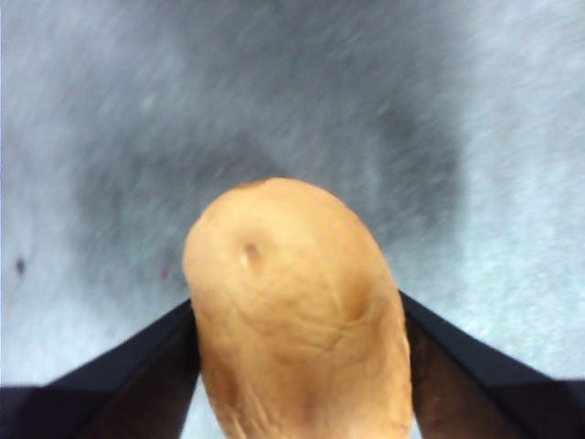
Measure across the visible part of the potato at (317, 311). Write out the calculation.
Real size ~ 5.1 cm
Edges: (198, 333), (400, 297)
Apparent size = sqrt((400 - 198)**2 + (333 - 297)**2) = 205 px
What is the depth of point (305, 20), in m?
0.139
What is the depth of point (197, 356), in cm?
11.6
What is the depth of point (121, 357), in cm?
8.9
